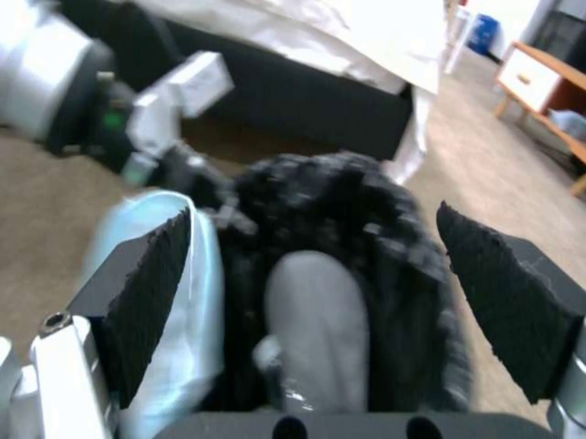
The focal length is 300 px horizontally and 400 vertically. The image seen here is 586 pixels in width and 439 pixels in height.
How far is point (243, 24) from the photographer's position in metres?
0.708

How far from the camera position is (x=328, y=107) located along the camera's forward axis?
2.654ft

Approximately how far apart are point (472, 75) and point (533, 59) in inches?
40.08

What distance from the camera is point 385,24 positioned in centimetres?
72.7

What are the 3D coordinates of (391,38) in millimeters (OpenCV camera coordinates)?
(245, -340, 737)

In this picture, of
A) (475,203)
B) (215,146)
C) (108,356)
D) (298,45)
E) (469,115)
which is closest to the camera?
(108,356)

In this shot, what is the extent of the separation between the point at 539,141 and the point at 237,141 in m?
2.350

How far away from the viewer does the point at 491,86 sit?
2987 mm

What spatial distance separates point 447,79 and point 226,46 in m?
2.517

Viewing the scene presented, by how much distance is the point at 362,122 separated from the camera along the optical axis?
0.836m

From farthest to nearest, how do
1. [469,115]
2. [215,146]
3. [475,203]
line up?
[469,115]
[475,203]
[215,146]

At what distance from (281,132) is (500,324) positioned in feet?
2.567

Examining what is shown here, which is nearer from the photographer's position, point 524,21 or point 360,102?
point 360,102

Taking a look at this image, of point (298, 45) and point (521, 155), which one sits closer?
point (298, 45)

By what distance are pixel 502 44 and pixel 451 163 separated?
336.3cm

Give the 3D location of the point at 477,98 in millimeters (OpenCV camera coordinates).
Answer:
(1562, -781, 2511)

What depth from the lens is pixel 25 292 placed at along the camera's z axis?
1.981ft

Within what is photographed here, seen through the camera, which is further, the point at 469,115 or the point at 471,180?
the point at 469,115

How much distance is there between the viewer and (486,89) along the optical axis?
9.206 feet

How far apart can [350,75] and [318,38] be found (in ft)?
0.364

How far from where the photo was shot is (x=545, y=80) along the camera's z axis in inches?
76.69

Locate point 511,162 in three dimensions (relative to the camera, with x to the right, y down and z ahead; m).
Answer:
(1.309, -0.262, 1.768)

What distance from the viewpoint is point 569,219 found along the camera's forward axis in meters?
1.483
